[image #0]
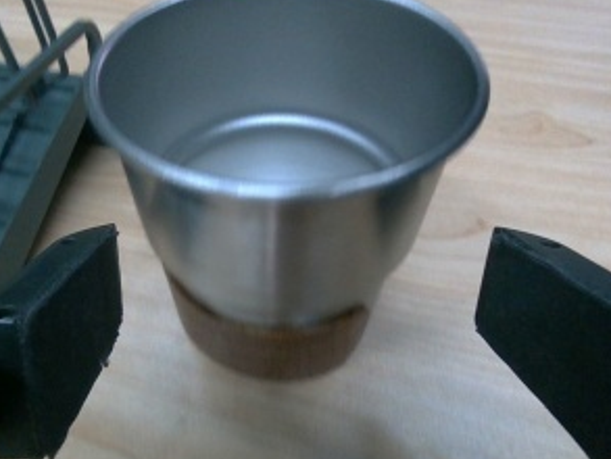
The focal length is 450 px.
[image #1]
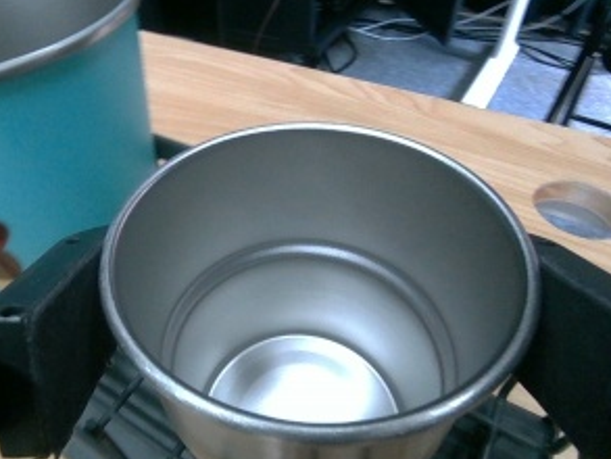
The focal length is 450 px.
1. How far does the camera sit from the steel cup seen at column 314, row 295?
Its depth is about 13.3 cm.
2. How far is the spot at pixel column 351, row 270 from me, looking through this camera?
12.8 cm, roughly.
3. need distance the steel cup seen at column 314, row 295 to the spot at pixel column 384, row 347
roughly 2.4 cm
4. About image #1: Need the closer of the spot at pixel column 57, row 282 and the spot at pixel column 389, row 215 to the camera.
The spot at pixel column 57, row 282 is nearer the lens.
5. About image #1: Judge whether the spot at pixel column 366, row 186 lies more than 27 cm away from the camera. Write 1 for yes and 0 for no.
0
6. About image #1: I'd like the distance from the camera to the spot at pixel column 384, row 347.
That's 12.9 cm.
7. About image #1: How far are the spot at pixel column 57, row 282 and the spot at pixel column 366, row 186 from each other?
Looks like 7.4 cm.
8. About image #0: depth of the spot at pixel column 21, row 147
About 14.5 cm from the camera.
